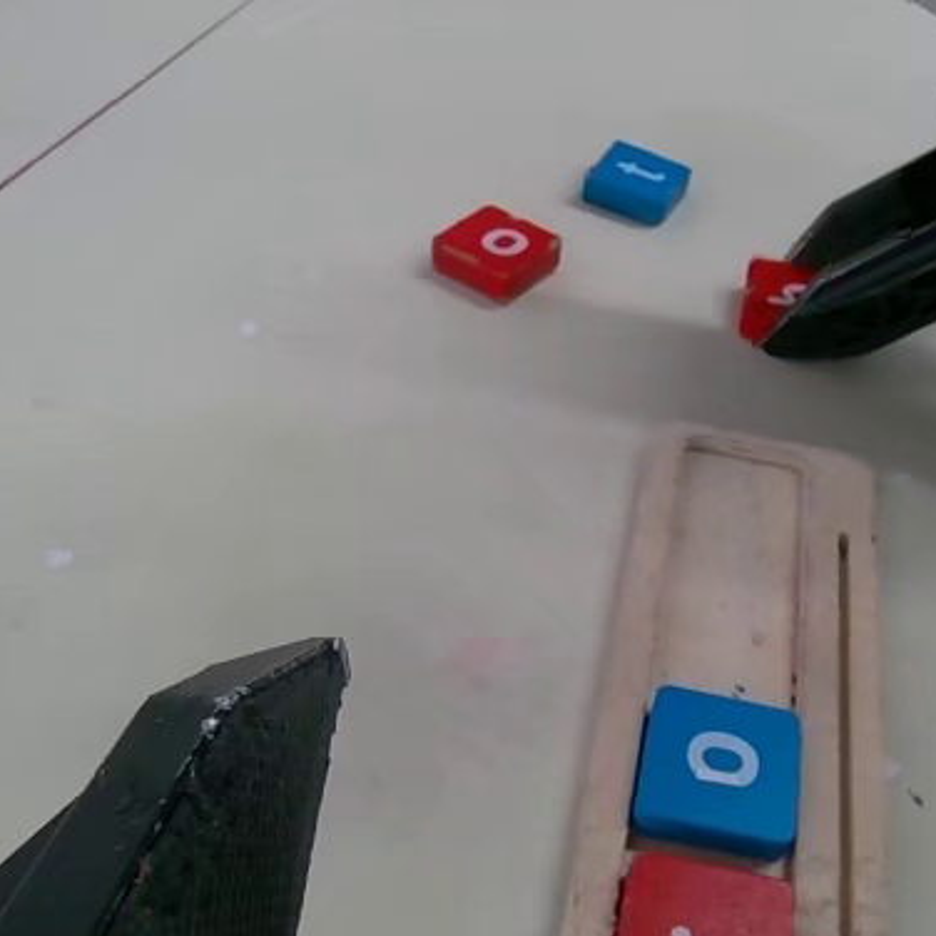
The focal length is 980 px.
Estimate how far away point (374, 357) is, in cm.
25.0
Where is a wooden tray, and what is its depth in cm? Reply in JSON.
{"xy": [745, 598], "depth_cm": 21.5}
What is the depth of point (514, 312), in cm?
27.3
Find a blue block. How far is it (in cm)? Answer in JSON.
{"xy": [723, 760], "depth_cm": 18.1}
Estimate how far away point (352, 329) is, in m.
0.256
